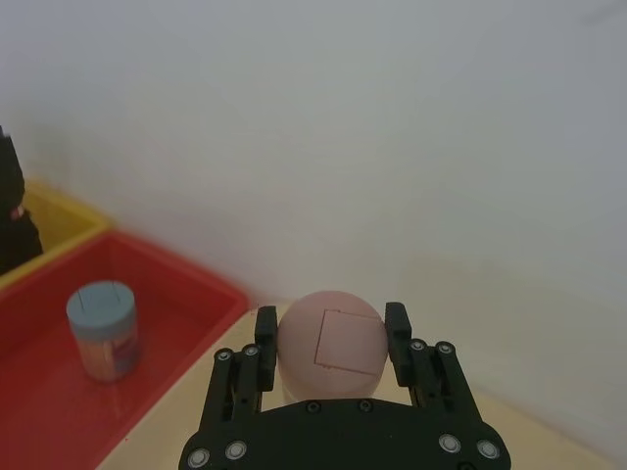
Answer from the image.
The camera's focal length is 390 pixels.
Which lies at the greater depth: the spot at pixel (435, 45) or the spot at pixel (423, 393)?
The spot at pixel (435, 45)

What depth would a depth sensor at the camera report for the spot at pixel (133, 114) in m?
0.346 m

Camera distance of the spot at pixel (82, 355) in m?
0.317 m

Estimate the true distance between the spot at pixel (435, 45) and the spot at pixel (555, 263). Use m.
0.153 m

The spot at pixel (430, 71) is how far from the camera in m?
0.225 m

